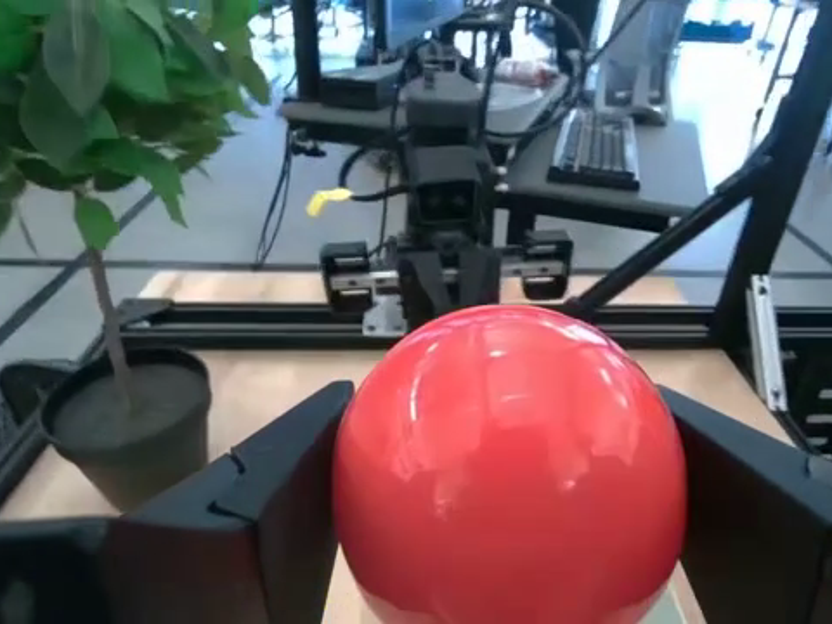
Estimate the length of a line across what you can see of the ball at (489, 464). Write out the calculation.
Actual size ≈ 5.0 cm
Opposite edges: (335, 464), (683, 464)
Size in pixels = 683 − 335 = 348 px
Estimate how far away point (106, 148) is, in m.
0.275
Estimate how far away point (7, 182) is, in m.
0.283
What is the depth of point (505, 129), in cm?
102.6
